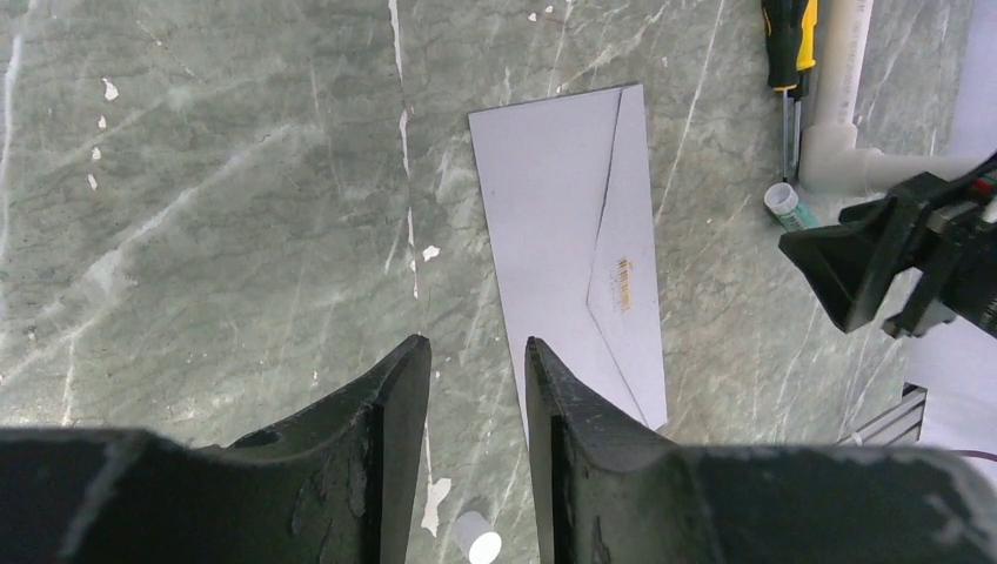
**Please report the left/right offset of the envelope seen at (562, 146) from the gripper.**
Relative to the jaws, the side-to-side position of the envelope seen at (562, 146) is 1.5 in right.

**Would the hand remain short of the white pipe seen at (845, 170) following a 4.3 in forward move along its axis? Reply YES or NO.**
YES.

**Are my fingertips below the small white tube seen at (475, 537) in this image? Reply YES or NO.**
NO.

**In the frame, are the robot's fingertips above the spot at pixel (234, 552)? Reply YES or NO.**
YES.

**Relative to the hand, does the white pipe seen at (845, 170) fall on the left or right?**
To bring the tool in line with the white pipe seen at (845, 170), nudge it right.

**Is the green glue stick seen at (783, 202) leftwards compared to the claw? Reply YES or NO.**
NO.

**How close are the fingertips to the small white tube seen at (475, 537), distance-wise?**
The small white tube seen at (475, 537) lies roughly 6.3 in from the fingertips.

